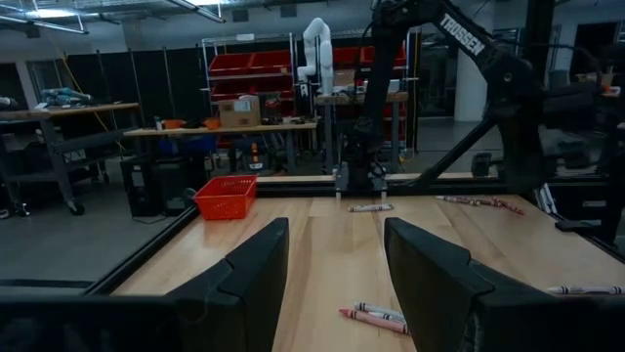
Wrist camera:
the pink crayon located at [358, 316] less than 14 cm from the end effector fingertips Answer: no
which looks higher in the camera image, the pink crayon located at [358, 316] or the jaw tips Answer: the jaw tips
